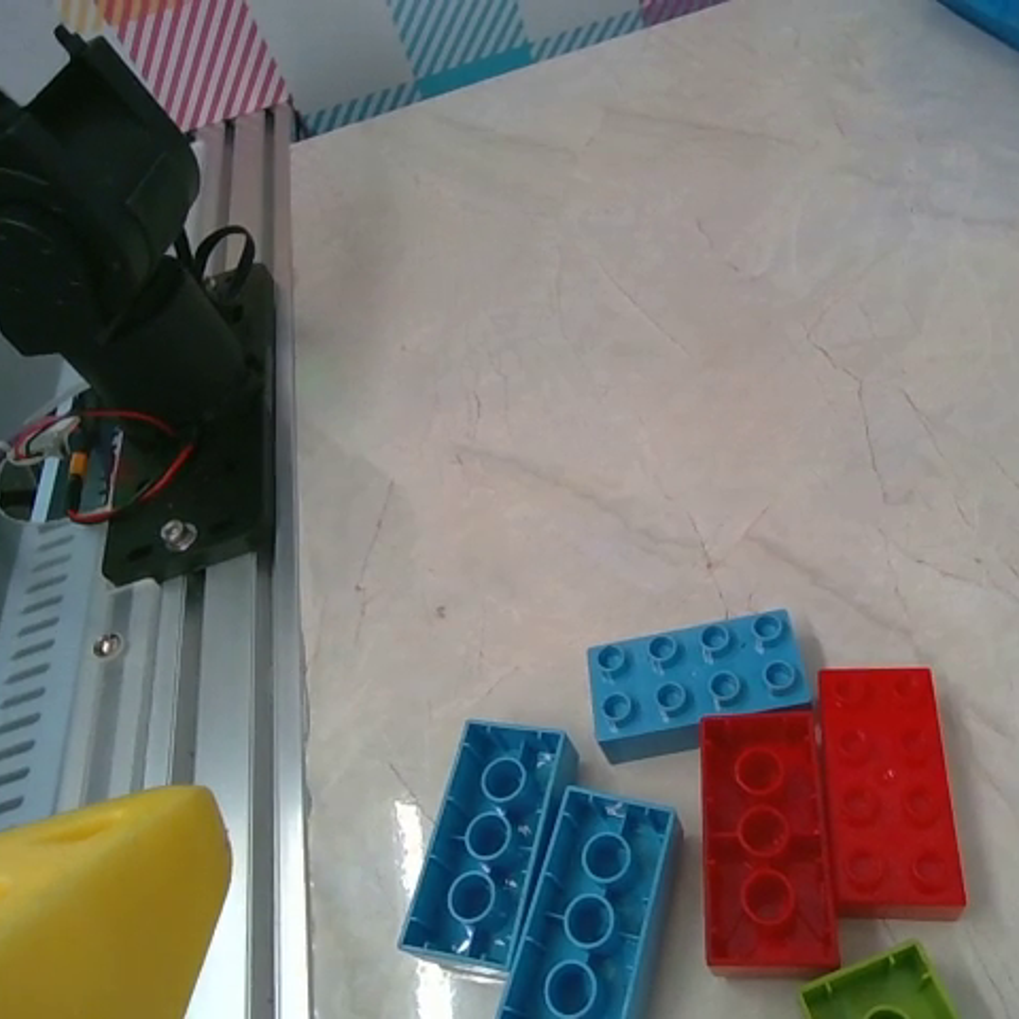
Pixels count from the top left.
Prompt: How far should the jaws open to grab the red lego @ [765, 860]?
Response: approx. 3.1 centimeters

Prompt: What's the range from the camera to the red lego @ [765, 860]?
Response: approx. 21.2 centimeters

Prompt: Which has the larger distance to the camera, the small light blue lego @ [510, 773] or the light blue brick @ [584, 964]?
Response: the small light blue lego

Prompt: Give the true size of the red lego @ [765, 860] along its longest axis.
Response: approx. 6.5 centimeters

